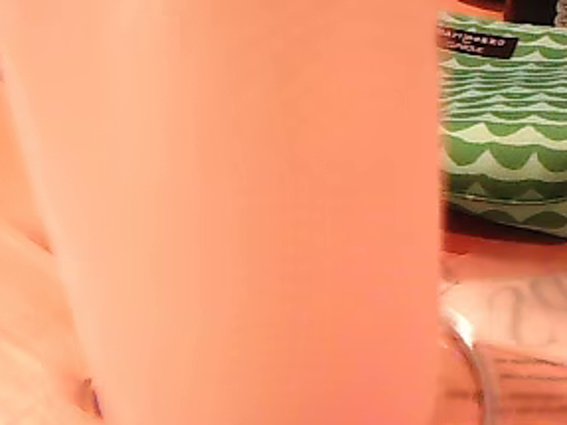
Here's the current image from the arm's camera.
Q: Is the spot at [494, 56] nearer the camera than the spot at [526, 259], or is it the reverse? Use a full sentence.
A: Between the spot at [494, 56] and the spot at [526, 259], the one that comes first in depth is the spot at [526, 259].
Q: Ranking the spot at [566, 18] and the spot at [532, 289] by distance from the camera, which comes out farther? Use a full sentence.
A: Measured from the camera, the farther of the spot at [566, 18] and the spot at [532, 289] is the spot at [566, 18].
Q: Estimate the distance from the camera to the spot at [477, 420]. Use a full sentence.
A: Seen from the camera, the spot at [477, 420] lies at a depth of 32.4 cm.
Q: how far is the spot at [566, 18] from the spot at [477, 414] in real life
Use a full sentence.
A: The actual distance between the spot at [477, 414] and the spot at [566, 18] is close to 25.5 cm.
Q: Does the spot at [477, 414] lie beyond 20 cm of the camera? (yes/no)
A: yes
